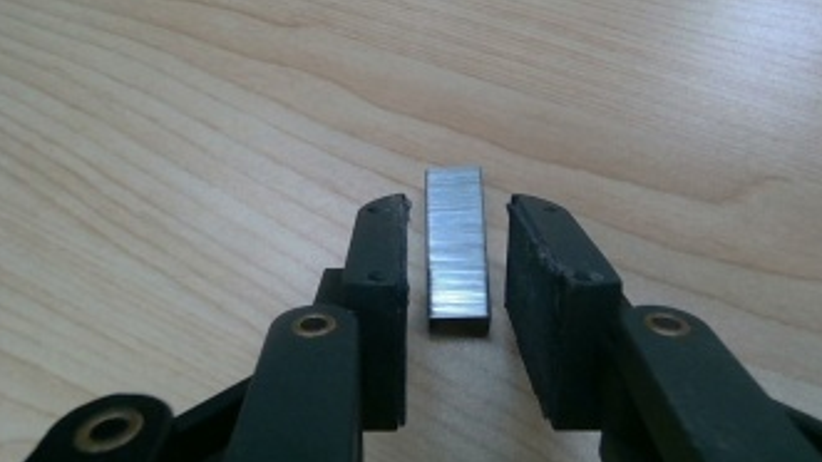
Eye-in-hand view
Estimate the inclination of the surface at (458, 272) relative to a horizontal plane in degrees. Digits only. 4
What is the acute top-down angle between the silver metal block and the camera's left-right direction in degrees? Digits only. 89
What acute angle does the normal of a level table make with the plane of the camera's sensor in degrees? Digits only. 60
